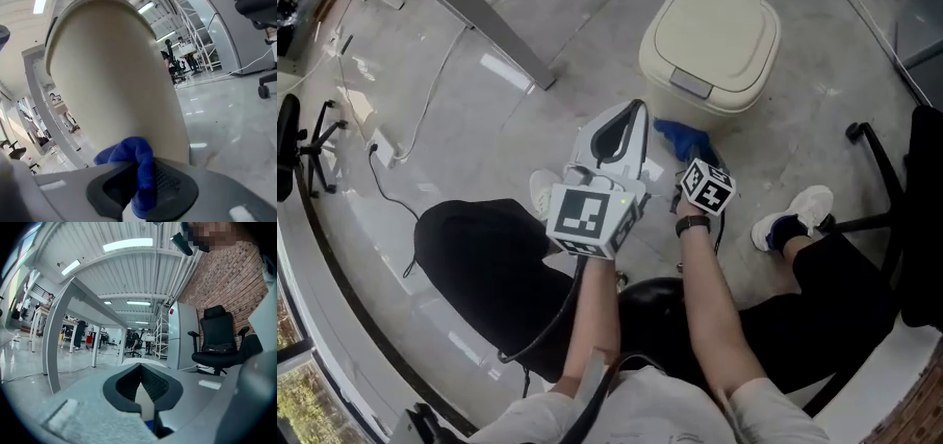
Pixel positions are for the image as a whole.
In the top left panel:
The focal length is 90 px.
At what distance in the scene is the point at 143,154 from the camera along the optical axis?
0.09 m

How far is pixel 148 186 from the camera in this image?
0.07 metres

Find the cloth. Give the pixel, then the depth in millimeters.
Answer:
(140,162), 91 millimeters

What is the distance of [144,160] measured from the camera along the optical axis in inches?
3.54

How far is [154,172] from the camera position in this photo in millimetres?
83

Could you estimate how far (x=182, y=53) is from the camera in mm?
2280

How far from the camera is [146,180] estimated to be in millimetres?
78
